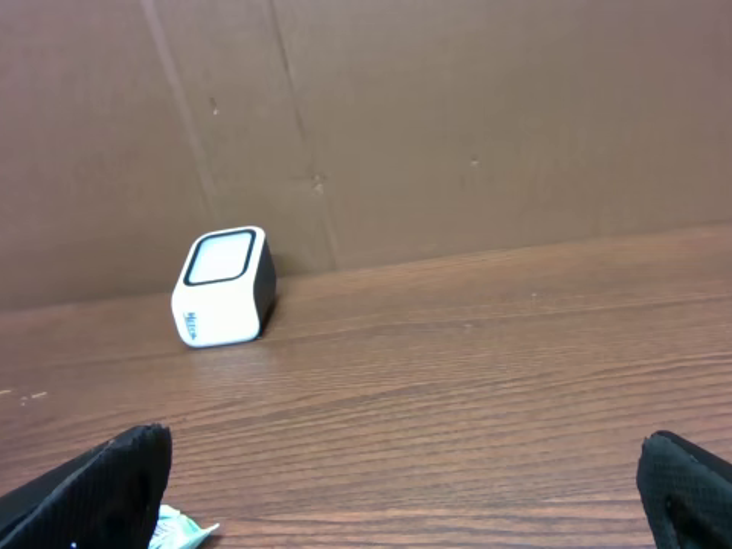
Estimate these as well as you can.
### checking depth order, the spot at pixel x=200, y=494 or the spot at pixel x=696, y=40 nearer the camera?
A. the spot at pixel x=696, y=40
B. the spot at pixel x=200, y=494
B. the spot at pixel x=200, y=494

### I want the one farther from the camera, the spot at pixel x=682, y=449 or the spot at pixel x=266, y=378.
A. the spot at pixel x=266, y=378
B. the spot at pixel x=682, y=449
A. the spot at pixel x=266, y=378

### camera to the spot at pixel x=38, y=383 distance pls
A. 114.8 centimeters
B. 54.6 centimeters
B. 54.6 centimeters

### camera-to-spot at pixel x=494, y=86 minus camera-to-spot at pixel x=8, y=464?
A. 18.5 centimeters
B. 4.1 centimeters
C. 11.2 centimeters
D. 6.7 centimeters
C. 11.2 centimeters

